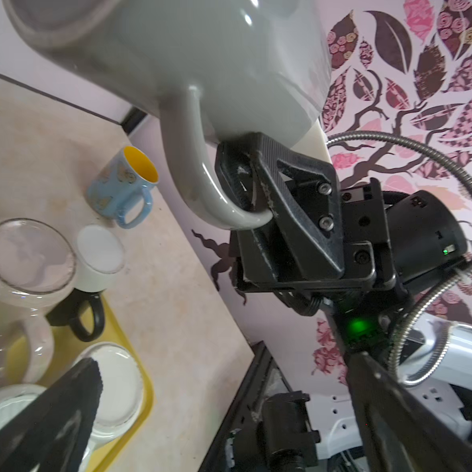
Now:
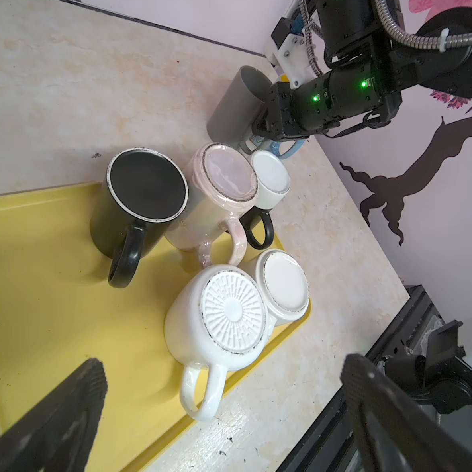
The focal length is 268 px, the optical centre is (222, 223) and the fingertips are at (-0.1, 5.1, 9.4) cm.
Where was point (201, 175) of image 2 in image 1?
out of view
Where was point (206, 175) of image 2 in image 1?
out of view
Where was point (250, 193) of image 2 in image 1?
[62, 280]
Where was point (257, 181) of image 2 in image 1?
[76, 264]
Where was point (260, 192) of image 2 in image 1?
[81, 275]
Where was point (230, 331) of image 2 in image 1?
out of view
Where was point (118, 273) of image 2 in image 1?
out of view
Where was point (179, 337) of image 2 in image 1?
out of view
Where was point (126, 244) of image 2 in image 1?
out of view
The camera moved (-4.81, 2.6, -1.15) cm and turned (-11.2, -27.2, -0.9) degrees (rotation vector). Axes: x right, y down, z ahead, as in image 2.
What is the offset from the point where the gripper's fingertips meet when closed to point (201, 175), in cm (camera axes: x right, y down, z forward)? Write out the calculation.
In image 1: out of view, so can't triangulate
Estimated depth ≈ 27.4 cm
Right of the camera ≈ -2.2 cm
Down from the camera ≈ -4.6 cm
Offset = (right, down, depth) − fingertips = (-2.2, -4.6, 27.4) − (-0.1, 5.1, 9.4) = (-2.1, -9.7, 18.0) cm
Between the fingers? no
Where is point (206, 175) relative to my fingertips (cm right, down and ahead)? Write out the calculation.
In image 1: out of view, so can't triangulate
Estimated depth ≈ 27.4 cm
Right of the camera ≈ -1.6 cm
Down from the camera ≈ -4.6 cm
Offset = (right, down, depth) − fingertips = (-1.6, -4.6, 27.4) − (-0.1, 5.1, 9.4) = (-1.5, -9.7, 18.0) cm
Between the fingers? no
